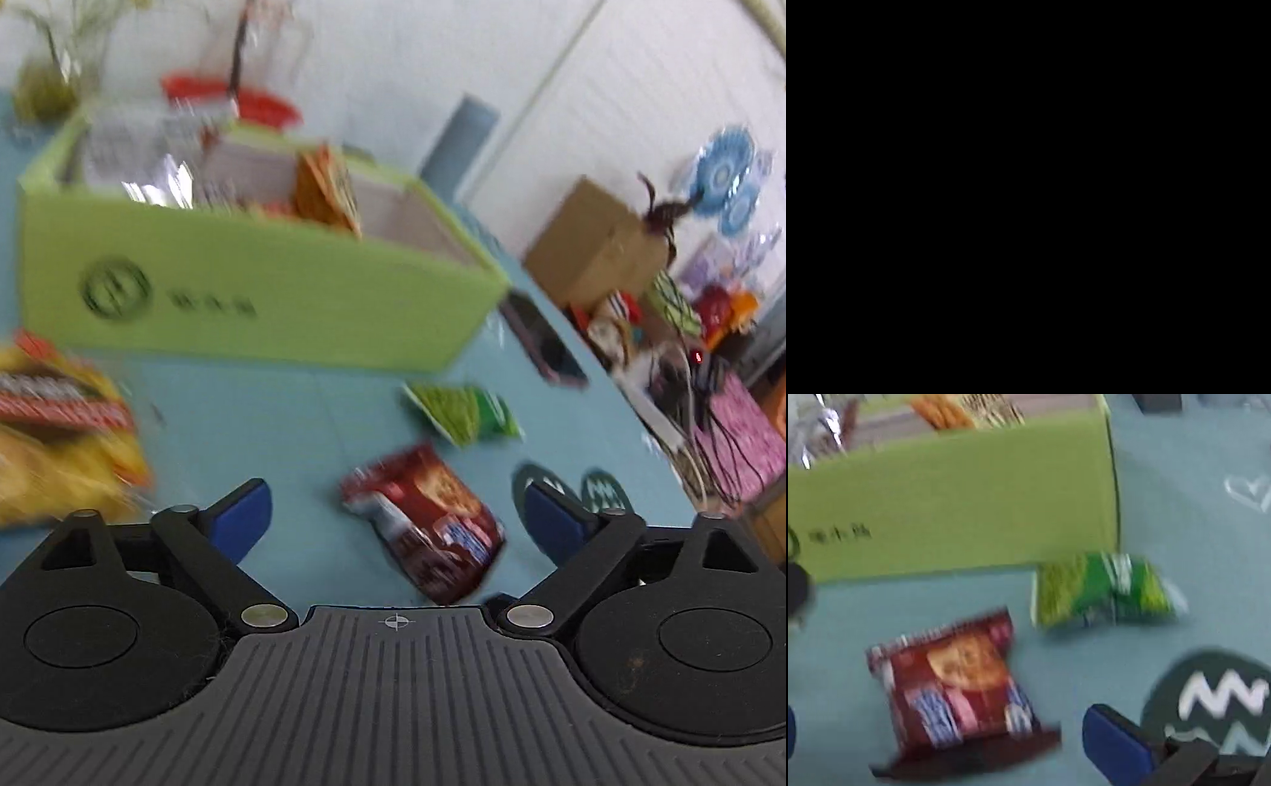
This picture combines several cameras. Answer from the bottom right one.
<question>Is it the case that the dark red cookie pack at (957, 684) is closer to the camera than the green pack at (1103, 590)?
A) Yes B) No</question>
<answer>A</answer>
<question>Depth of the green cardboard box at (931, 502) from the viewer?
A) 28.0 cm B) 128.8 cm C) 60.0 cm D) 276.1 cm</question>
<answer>A</answer>
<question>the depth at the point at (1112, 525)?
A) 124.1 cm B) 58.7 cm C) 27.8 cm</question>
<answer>C</answer>
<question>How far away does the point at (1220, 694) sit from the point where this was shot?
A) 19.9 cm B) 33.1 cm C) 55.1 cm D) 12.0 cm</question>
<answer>A</answer>
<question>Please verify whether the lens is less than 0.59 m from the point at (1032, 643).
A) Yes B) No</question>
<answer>A</answer>
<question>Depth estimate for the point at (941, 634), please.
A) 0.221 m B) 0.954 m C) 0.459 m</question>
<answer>A</answer>
